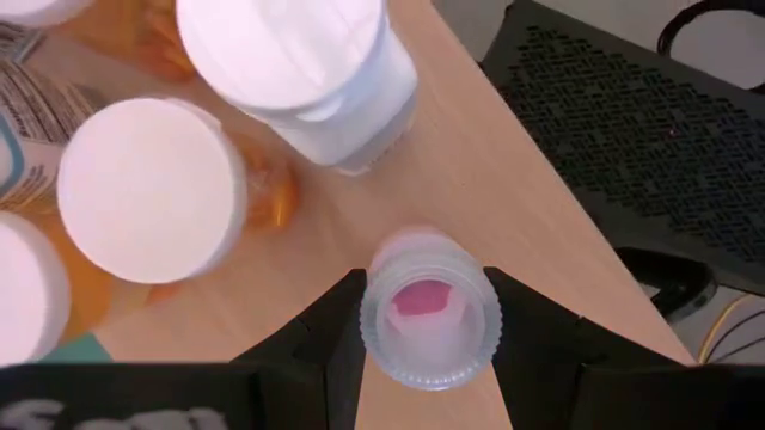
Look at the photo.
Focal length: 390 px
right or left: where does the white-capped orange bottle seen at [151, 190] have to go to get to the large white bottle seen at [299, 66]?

Right

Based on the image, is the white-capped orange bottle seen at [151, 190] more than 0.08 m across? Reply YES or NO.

NO

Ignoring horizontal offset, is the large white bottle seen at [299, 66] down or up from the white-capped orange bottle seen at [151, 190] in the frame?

Up

